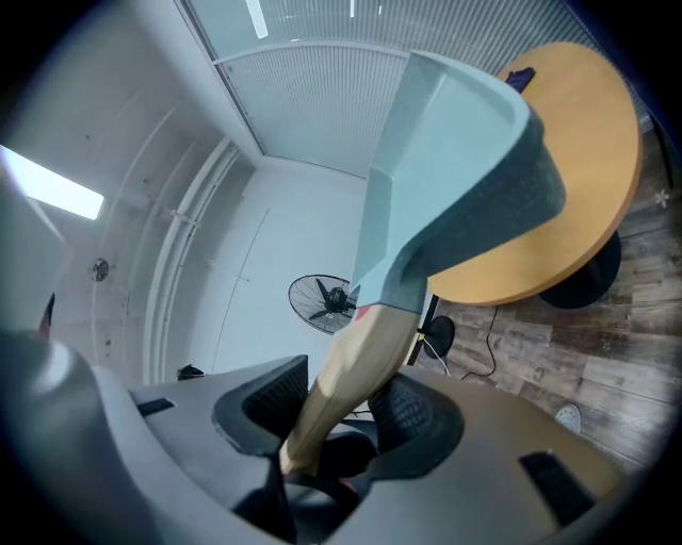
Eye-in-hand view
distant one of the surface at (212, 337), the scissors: Not in frame
the surface at (398, 328) z distance from camera: 0.07 m
handle position in the image: (356, 362)
3D distance between the surface at (224, 280) and the surface at (310, 320): 1.08 m
